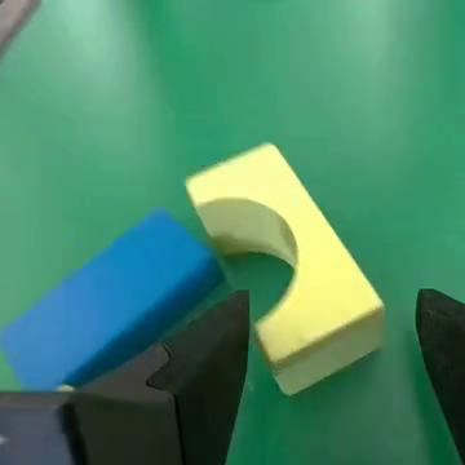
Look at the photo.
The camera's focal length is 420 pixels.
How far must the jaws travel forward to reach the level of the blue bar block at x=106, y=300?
approximately 1.2 centimeters

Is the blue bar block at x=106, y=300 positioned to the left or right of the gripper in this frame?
left

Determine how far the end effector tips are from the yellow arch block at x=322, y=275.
approximately 1.1 centimeters

